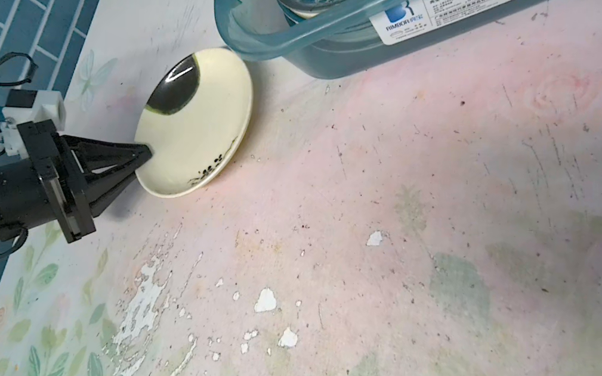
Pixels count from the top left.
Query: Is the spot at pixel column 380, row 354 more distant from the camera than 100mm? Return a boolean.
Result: True
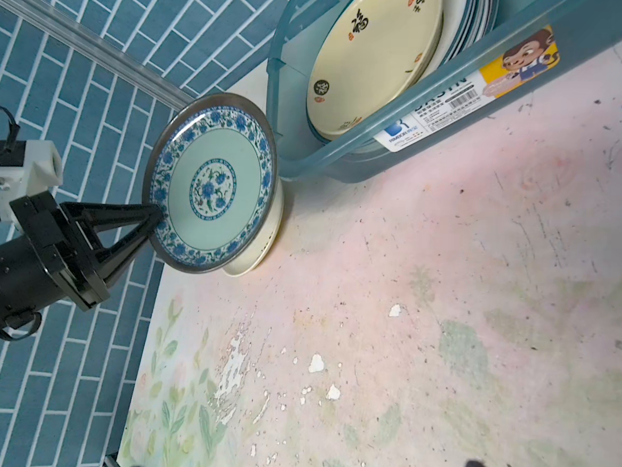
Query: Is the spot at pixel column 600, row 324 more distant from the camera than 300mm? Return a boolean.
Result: False
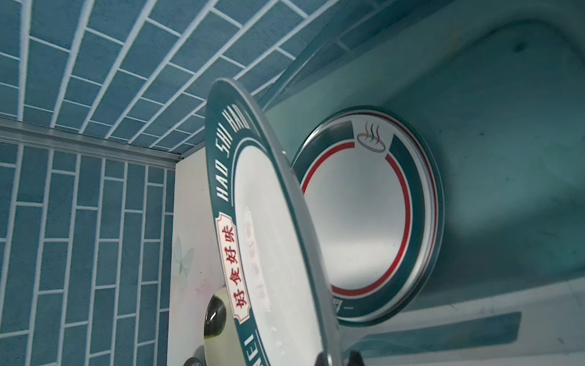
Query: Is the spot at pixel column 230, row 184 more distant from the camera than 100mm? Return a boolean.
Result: True
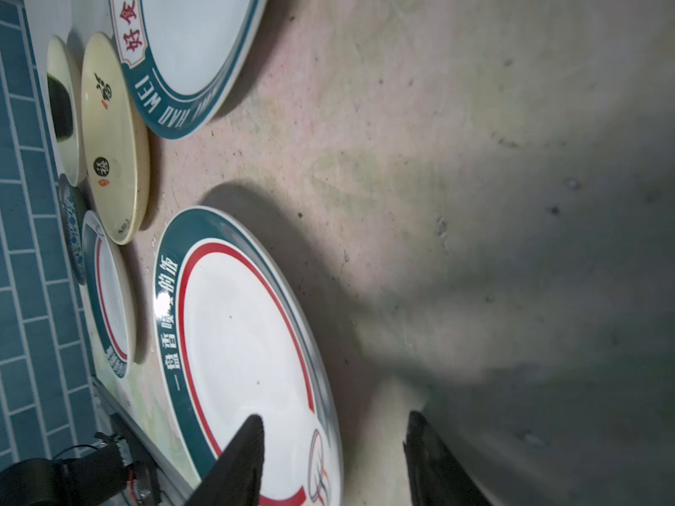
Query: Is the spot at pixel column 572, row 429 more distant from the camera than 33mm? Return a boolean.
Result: True
